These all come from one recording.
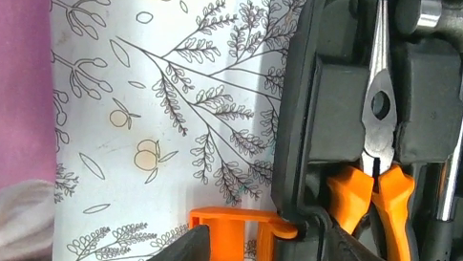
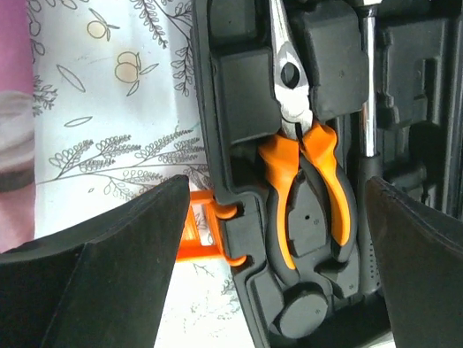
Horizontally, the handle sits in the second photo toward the right.
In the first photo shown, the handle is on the right.
